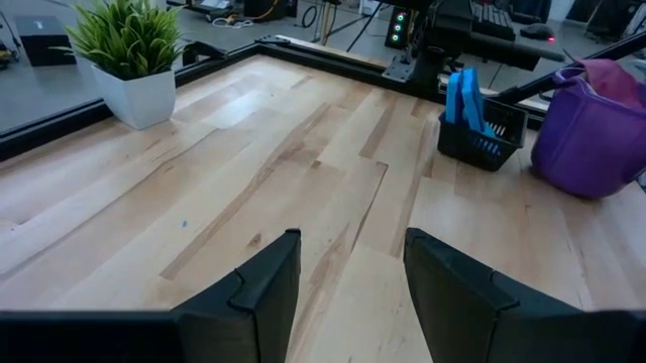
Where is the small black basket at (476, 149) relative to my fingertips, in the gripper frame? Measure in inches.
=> right by 7.8 in, then down by 2.1 in, then forward by 13.6 in
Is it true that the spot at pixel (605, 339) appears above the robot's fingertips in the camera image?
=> no
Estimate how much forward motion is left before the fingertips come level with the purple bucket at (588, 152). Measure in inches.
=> 11.4 in
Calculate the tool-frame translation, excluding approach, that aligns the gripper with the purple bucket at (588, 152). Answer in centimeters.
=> right by 31.0 cm, then down by 4.3 cm
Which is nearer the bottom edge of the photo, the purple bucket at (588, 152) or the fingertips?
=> the fingertips
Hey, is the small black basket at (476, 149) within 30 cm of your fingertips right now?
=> no
